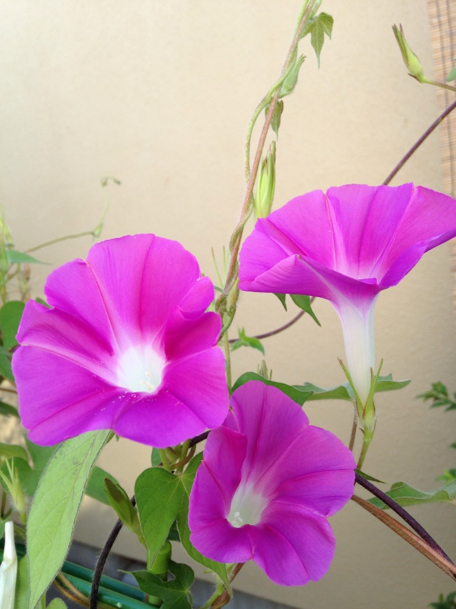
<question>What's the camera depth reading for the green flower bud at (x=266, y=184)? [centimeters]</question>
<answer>34.8</answer>
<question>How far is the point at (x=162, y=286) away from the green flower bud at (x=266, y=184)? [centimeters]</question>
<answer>8.3</answer>
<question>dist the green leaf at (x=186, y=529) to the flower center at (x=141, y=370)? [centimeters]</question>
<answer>7.1</answer>
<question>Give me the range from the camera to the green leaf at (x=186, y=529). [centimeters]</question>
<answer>32.5</answer>
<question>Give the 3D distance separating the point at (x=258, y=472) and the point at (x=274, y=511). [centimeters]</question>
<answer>1.7</answer>
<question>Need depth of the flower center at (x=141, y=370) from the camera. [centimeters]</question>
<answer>31.8</answer>
